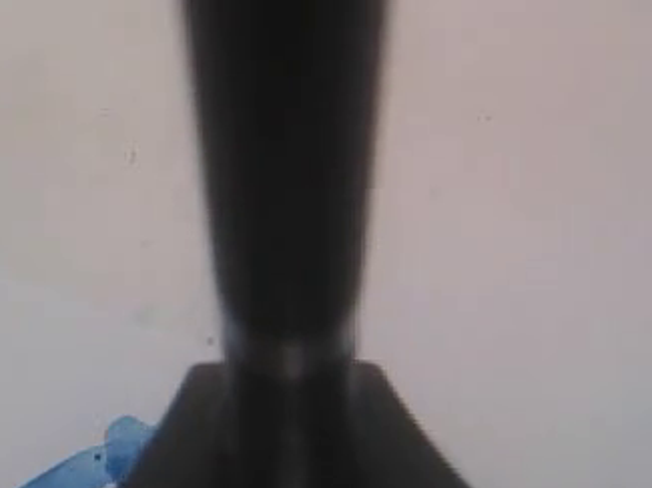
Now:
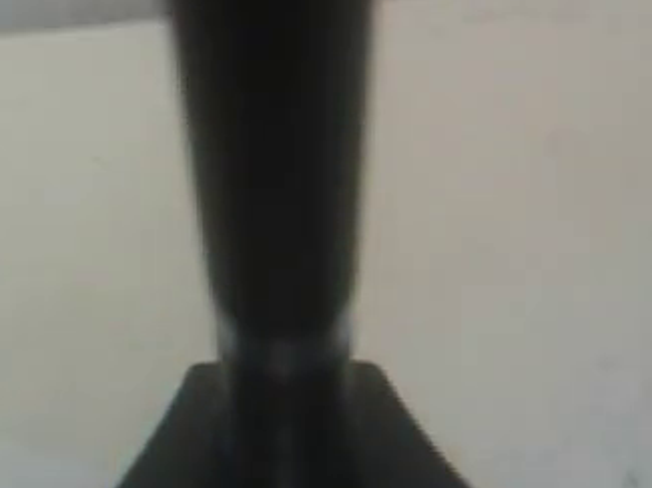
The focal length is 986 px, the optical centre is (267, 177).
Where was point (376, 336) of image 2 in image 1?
[472, 185]
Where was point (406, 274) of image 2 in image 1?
[503, 121]
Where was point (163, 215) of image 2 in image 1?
[166, 8]
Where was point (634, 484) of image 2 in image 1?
out of view
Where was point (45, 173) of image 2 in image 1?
out of view
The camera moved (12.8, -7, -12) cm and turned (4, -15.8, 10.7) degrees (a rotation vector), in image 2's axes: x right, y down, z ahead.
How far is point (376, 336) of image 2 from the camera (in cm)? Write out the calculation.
Same point in image 1: (472, 185)
Lens distortion: small
Without the rotation = (472, 185) rotated by (-4, 15.8, -10.7) degrees = (785, 189)
Parallax in x = 785 − 376 = 409 px
Pixels from centre = 785 − 267 = 518 px
Depth = (focal length × move right − pixels from centre × move ahead) ÷ parallax = (986 × 12.8 − 518 × (-12)) ÷ 409 = (12620.8 − (-6216)) ÷ 409 = 18836.8 ÷ 409 = 46.1 cm
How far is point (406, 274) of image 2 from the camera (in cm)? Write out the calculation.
Same point in image 1: (503, 121)
Lens distortion: small
Without the rotation = (503, 121) rotated by (-4, 15.8, -10.7) degrees = (806, 113)
Parallax in x = 806 − 406 = 400 px
Pixels from centre = 806 − 267 = 539 px
Depth = (focal length × move right − pixels from centre × move ahead) ÷ parallax = (986 × 12.8 − 539 × (-12)) ÷ 400 = (12620.8 − (-6468)) ÷ 400 = 19088.8 ÷ 400 = 47.7 cm
